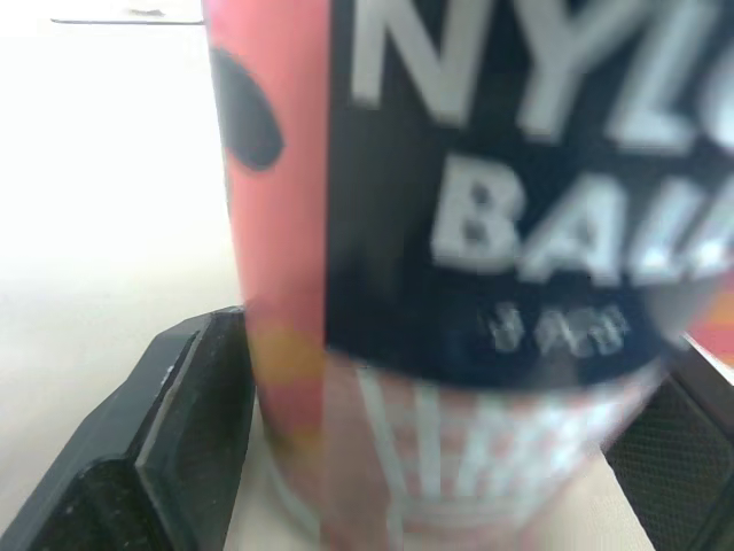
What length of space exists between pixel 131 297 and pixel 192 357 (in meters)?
0.06

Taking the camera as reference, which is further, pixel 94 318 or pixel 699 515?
pixel 94 318

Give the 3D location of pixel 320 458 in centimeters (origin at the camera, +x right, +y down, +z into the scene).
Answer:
(-0.7, 2.6, 6.4)

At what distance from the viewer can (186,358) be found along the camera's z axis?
0.07 meters

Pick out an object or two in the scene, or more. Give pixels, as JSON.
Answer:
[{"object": "tube", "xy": [458, 287]}]

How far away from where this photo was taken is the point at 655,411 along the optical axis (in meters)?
0.07

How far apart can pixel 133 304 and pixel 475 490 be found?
8.9 centimetres

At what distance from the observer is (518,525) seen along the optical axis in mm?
71

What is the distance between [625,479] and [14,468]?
0.10 meters

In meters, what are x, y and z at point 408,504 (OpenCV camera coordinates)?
(0.006, 0.032, 0.062)

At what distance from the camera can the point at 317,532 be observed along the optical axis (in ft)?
0.25

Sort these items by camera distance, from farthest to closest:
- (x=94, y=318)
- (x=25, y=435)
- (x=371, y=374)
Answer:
(x=94, y=318), (x=25, y=435), (x=371, y=374)

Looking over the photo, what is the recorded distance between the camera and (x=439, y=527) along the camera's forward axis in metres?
0.07

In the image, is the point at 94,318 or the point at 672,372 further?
the point at 94,318

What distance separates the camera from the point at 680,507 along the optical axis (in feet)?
0.21

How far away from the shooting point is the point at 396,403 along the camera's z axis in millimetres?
55

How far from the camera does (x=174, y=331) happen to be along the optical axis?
0.07 metres

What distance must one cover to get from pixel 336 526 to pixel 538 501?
3.2 centimetres
